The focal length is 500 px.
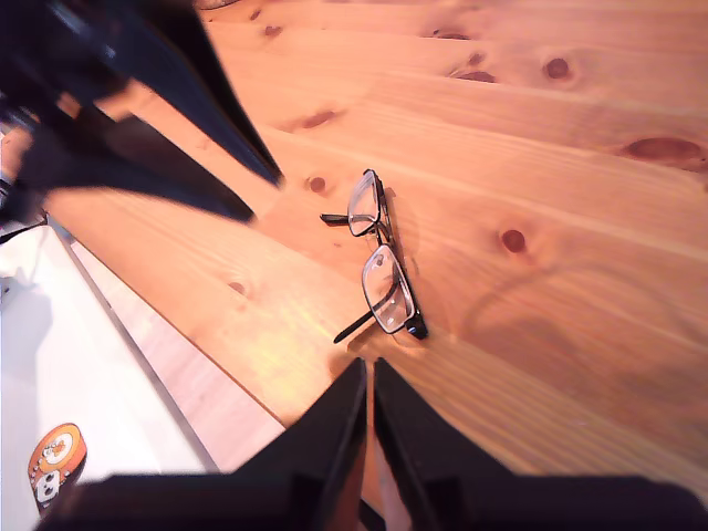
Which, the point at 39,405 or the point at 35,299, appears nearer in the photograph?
the point at 39,405

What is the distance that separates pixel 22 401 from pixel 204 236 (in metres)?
0.160

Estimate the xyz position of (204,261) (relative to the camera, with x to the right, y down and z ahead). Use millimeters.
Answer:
(-116, -5, 369)

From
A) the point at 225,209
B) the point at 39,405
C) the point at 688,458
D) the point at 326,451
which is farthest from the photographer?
the point at 39,405

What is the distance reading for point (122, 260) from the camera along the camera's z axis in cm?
41.0

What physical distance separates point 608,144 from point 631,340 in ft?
0.424

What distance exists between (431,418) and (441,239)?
207 mm

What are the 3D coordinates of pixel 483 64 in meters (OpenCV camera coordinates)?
(0.095, -0.158, 0.389)

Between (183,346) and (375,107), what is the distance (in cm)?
23.7

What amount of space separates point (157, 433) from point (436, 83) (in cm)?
31.6

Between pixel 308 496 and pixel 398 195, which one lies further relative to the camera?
pixel 398 195

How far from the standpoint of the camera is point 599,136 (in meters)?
0.300

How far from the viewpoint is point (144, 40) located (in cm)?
17.8

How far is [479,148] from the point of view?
0.332 meters

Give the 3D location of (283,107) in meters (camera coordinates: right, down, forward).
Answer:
(-0.072, -0.149, 0.465)

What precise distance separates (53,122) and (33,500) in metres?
0.201

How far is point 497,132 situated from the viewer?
0.336 meters

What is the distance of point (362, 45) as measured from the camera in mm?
483

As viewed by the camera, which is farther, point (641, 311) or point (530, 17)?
point (530, 17)

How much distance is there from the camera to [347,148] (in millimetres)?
389

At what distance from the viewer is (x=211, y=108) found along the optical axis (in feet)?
0.658

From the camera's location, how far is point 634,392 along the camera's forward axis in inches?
8.19

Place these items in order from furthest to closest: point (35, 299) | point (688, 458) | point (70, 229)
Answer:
point (70, 229) > point (35, 299) > point (688, 458)
